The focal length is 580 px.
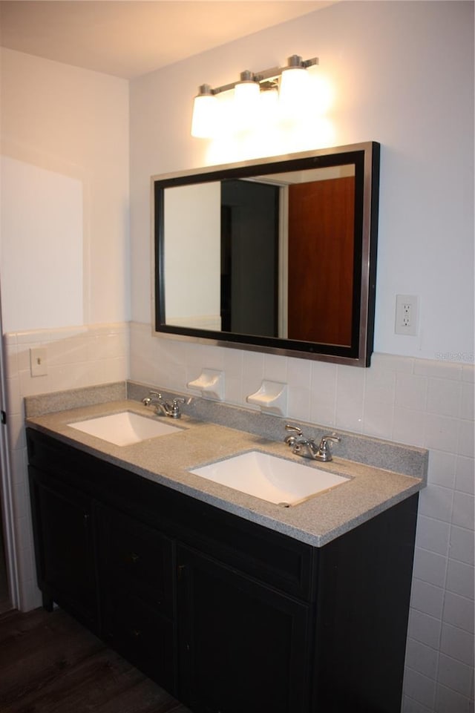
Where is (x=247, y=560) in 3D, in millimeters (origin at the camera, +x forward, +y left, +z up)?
(1581, -27, -552)

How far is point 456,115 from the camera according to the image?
1.58 meters

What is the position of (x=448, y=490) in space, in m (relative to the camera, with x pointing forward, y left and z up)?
(1.70, -0.61, -0.39)

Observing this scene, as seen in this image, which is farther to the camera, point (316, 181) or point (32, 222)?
point (32, 222)

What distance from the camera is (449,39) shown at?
62.0 inches

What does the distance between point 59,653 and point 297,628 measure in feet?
4.00

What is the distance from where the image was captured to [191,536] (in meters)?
1.74

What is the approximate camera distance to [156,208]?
8.09 ft

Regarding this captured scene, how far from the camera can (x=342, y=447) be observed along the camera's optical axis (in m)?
1.92

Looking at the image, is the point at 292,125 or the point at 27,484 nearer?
the point at 292,125

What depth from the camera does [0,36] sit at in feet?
6.86

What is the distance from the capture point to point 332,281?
188cm

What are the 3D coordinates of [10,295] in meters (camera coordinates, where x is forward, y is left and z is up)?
(2.32, 0.90, 0.24)

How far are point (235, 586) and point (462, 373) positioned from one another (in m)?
0.87

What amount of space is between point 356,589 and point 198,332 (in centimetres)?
118

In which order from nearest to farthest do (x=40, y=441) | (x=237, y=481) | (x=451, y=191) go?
(x=451, y=191)
(x=237, y=481)
(x=40, y=441)

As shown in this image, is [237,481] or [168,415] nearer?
[237,481]

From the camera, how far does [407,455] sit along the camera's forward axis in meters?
1.76

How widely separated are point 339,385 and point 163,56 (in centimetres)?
146

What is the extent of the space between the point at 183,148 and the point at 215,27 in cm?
49

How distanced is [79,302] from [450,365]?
159cm

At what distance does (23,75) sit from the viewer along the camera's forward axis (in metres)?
2.26

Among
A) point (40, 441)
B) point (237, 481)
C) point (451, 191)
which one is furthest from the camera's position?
point (40, 441)
